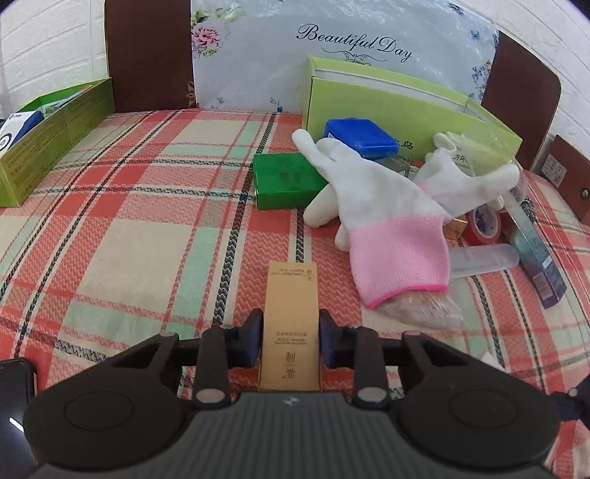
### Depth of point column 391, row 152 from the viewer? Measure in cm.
22.8 cm

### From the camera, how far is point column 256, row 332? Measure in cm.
11.7 cm

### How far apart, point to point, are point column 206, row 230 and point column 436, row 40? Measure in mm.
430 mm

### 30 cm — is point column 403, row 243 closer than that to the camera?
yes

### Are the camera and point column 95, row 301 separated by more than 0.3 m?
no

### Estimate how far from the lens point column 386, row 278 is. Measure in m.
0.173 m

